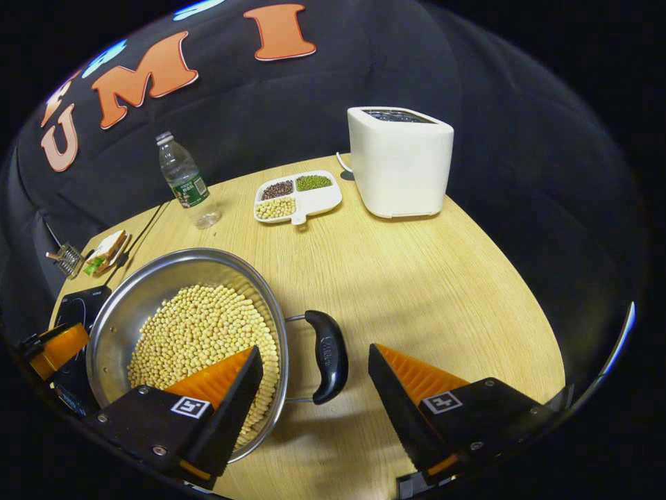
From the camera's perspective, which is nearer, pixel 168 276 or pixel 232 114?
pixel 168 276

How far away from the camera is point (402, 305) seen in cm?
20.7

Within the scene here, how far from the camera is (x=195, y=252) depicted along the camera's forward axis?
0.202 m

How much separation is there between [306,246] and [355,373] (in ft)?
0.608

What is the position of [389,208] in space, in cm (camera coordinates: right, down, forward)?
(7.4, -6.1, 27.8)

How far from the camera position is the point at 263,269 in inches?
10.49

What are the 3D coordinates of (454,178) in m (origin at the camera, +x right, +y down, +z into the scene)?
(0.388, -0.254, 0.596)

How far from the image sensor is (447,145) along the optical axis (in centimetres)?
20.6

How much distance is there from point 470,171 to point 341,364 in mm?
669

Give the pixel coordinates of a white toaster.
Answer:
[399, 162]

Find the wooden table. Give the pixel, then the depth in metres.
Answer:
[420,278], 0.227 metres

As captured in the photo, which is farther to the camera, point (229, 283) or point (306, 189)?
point (306, 189)

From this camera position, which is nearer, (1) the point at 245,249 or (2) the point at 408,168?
(2) the point at 408,168

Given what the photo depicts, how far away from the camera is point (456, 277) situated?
0.718ft

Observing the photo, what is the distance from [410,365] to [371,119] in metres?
0.274

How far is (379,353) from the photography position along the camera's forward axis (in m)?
0.128

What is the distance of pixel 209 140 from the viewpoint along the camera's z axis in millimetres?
452

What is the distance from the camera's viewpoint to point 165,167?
25.6 centimetres

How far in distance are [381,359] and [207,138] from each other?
0.633 metres
